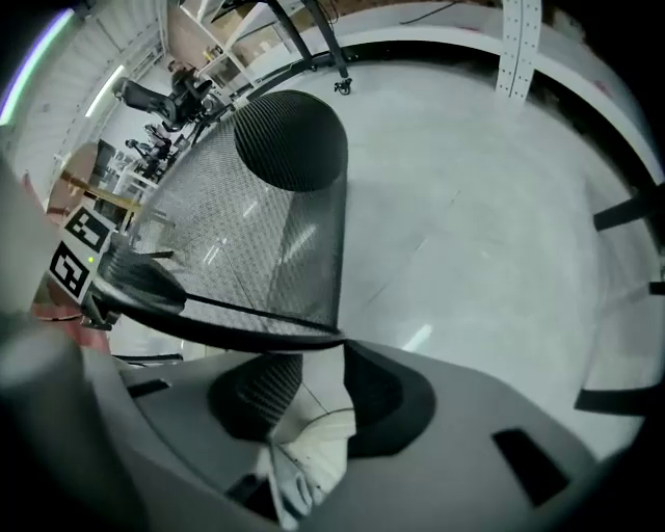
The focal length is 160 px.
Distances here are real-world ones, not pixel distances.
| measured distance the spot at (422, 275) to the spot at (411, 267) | 1.8 cm |
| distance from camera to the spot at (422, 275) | 19.2 cm |
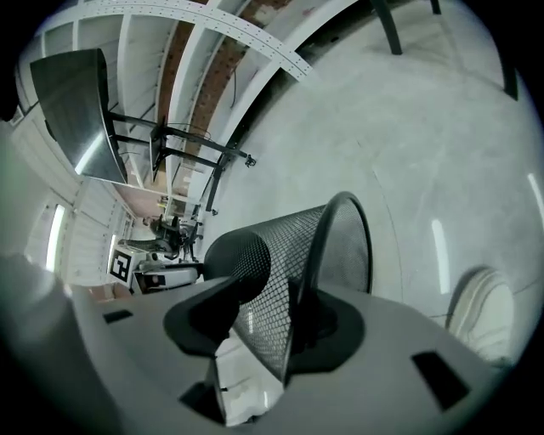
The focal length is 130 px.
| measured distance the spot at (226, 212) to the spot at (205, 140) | 57.1 cm |
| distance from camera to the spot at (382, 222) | 18.7 cm |
